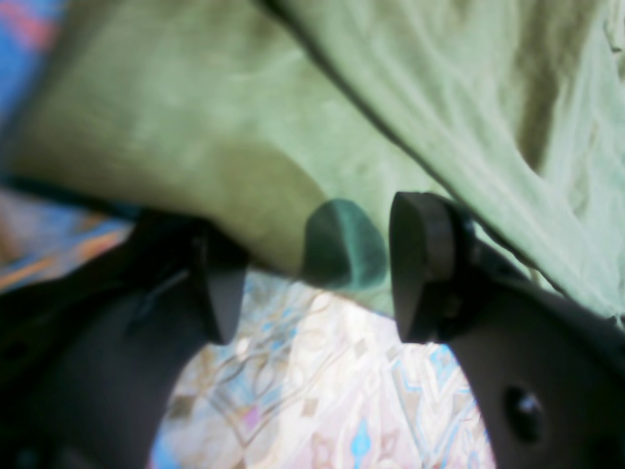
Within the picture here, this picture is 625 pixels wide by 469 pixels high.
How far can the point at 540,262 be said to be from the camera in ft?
0.715

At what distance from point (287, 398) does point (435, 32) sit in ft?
0.557

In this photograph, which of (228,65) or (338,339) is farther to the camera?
(338,339)

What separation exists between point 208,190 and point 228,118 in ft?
0.070

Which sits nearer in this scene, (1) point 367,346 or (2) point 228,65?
(2) point 228,65

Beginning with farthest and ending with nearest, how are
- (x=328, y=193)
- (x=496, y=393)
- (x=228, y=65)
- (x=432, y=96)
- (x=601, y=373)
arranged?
(x=432, y=96), (x=328, y=193), (x=228, y=65), (x=496, y=393), (x=601, y=373)

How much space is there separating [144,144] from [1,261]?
0.041 metres

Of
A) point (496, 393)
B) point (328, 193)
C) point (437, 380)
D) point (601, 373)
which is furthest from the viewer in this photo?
point (437, 380)

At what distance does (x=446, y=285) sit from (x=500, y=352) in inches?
0.70

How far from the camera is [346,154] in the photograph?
0.423 ft

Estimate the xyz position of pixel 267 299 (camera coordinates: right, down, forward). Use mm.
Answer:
(-16, 23, 126)

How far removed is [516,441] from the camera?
69 mm

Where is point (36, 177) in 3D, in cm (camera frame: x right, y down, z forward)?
(-6.4, -1.3, 8.6)

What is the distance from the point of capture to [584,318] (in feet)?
0.196

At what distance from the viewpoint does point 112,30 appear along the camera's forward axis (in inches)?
3.43

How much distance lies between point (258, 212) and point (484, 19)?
16.5 centimetres

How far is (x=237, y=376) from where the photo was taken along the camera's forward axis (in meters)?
0.120

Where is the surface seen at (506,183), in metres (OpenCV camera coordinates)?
(0.109, -0.029, 0.192)

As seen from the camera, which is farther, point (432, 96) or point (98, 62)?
point (432, 96)

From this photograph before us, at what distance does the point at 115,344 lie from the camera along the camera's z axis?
0.067m

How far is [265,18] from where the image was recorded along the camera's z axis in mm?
108

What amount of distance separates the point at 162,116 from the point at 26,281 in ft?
0.164

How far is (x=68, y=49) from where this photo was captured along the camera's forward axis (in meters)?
0.087
